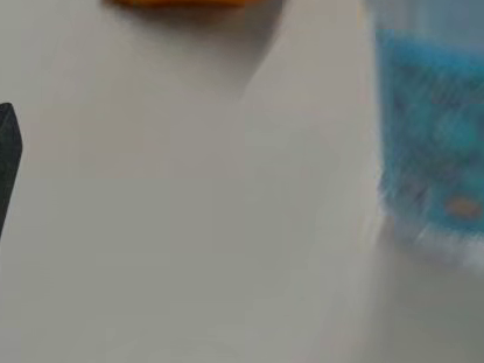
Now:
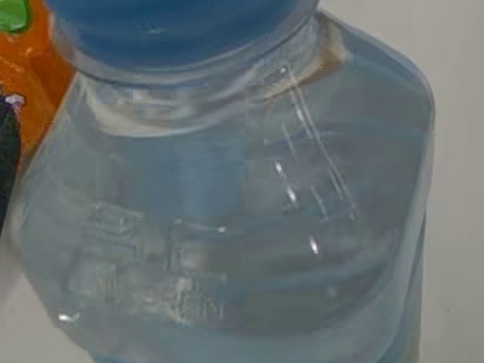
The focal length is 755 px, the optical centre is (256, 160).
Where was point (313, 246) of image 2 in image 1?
out of view
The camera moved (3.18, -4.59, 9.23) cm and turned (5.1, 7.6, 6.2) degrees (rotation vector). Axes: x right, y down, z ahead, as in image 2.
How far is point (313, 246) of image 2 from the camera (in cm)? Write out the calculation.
Same point in image 1: out of view, so can't triangulate
Depth by eye: about 9.4 cm
